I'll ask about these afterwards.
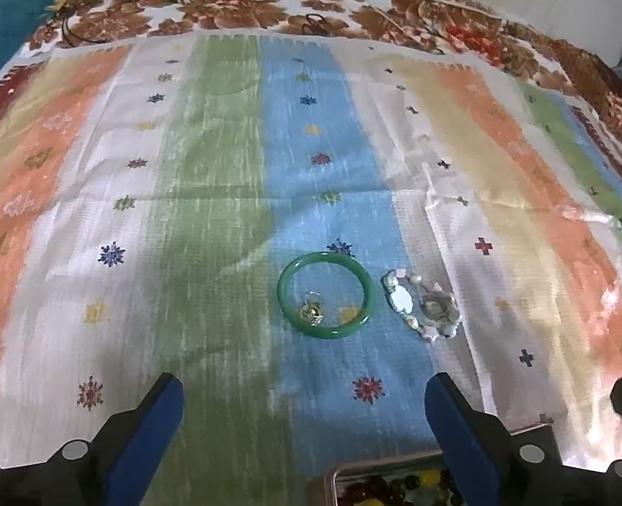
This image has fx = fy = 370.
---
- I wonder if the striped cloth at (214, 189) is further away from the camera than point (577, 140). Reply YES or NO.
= NO.
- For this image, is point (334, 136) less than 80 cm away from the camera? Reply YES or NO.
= YES.
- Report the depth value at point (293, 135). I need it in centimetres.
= 38.4
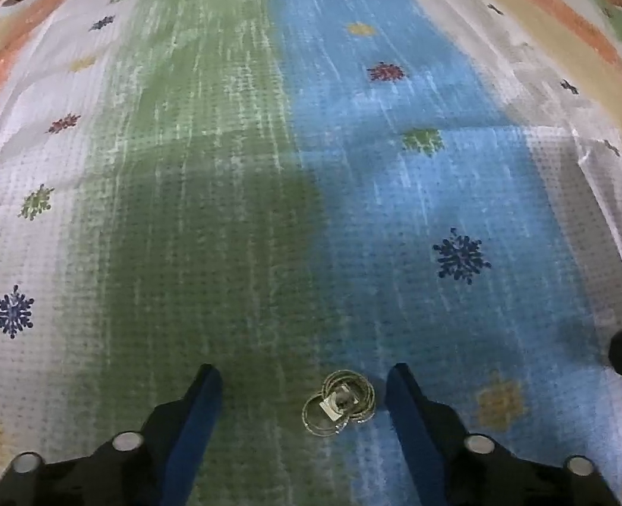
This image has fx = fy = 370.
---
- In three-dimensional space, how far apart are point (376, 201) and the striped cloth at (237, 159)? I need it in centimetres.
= 6.2
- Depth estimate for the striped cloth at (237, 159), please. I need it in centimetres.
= 15.3
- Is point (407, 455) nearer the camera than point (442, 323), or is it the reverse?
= point (407, 455)
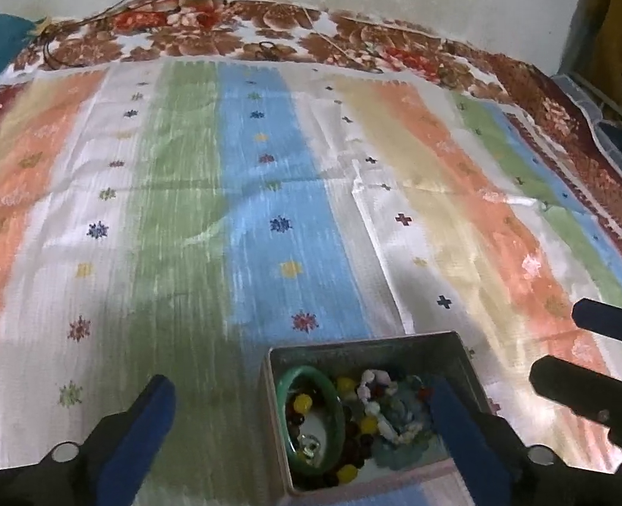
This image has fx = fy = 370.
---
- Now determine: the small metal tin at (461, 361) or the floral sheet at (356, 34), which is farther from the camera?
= floral sheet
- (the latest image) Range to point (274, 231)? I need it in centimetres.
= 36.6
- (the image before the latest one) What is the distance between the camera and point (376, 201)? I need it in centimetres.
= 14.4
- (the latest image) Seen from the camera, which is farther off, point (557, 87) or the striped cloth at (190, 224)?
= point (557, 87)
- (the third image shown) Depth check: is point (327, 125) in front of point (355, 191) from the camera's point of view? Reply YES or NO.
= NO.
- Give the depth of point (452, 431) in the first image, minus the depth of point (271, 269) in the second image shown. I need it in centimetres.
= -4.5
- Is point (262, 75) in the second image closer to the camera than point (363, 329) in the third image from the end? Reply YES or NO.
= YES.
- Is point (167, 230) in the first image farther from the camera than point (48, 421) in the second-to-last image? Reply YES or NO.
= YES.
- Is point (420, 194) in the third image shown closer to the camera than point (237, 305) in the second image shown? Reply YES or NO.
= NO.
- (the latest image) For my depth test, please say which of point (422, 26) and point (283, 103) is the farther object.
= point (422, 26)
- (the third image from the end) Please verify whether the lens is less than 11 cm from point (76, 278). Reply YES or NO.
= NO.
